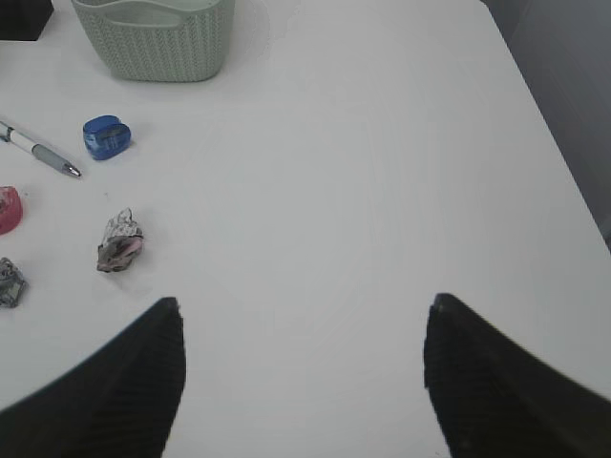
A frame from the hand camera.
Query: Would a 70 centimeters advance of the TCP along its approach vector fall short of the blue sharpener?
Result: no
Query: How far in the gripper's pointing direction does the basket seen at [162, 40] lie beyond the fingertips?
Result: 39.5 centimeters
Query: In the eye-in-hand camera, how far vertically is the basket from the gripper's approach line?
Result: up: 3.5 centimeters
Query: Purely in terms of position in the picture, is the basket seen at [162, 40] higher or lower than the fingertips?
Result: higher
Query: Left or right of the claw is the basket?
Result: left
